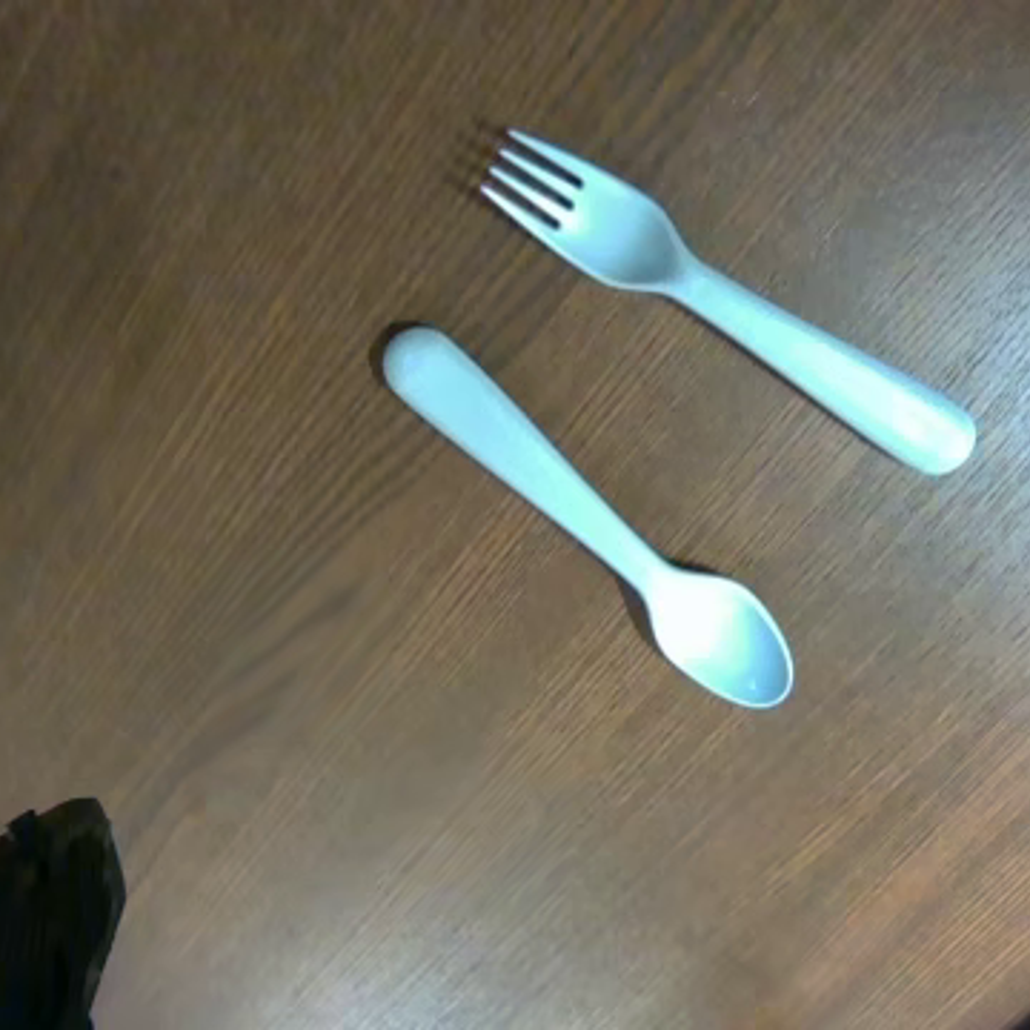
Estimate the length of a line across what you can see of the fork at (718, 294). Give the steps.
Physical size ≈ 15.9 cm
Edge pixels: (496, 163), (974, 445)
Apparent size = √((974 − 496)² + (445 − 163)²) = 555 px
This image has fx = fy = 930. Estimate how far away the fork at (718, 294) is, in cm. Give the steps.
Depth = focal length × physical size ÷ apparent size = 930 × 15.9 ÷ 555 = 26.6 cm
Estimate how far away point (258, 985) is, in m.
0.347
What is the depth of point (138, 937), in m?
0.338
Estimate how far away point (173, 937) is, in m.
0.339
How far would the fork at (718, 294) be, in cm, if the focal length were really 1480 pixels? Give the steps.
Depth = focal length × physical size ÷ apparent size = 1480 × 15.9 ÷ 555 = 42.4 cm
